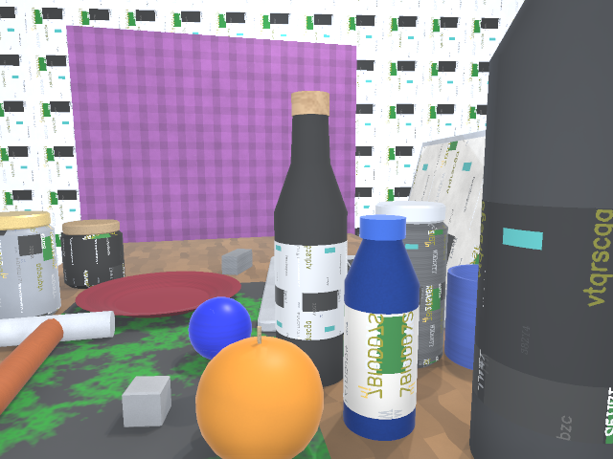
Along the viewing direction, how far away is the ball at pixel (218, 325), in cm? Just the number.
36.7
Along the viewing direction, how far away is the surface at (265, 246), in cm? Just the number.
97.6
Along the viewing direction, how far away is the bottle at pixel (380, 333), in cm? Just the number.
26.7
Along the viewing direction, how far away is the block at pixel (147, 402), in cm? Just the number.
28.8
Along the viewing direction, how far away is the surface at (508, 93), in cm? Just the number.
21.7
